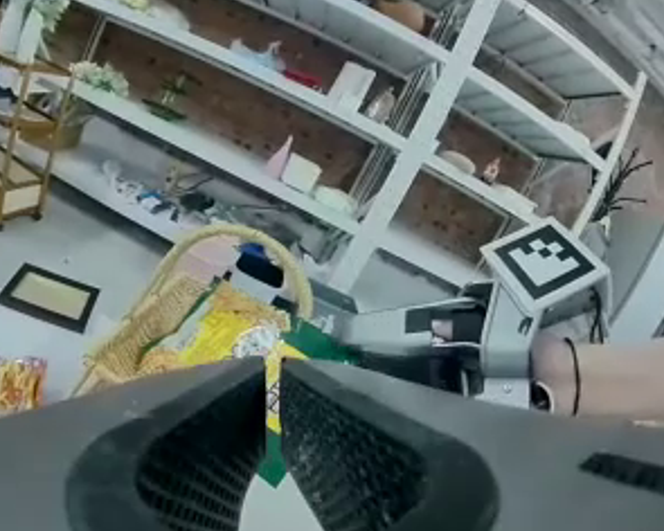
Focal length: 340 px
Tell me how far into the scene the point at [532, 385] sits, measured from the camera. (Unit: cm) Tell me briefly. Answer: Close to 20.0 centimeters.
how much behind the point at [91, 336] is the point at [572, 118]
(Unit: cm) Tell me briefly. Answer: It's 153.4 centimeters deeper.
Tell me the distance from the camera to the basket at [136, 316]. (Unit: cm) Tell me briefly. Answer: The depth is 29.4 centimeters.
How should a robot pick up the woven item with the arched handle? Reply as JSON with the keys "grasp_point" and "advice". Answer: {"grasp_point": "the arched handle", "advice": "Close the gripper gently around the top of the handle and lift slowly, keeping it level so nothing falls out."}
Distance of the point at [118, 190] from the lens? (Unit: cm) Tell me briefly. Answer: Approximately 142.3 centimeters.
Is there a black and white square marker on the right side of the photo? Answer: Yes, there is a black and white square marker on the right.
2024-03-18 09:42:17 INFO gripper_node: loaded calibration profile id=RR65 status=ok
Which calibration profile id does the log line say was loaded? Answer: Profile RR65
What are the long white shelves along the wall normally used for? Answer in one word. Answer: Storage
